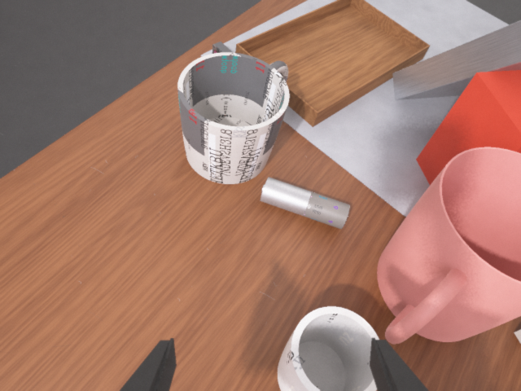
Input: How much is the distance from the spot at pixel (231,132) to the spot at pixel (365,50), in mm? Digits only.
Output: 264
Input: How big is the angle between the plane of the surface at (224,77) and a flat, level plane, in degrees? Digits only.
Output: 86
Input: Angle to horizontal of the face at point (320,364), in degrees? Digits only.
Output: 0
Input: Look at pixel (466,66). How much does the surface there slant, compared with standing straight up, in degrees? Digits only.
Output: 0
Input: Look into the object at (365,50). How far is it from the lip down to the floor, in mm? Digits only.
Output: 17
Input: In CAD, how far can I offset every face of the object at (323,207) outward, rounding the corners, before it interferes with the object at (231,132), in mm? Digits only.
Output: 12
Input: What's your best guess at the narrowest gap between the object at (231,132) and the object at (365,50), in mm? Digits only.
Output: 17
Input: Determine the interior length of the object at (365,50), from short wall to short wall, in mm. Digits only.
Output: 185
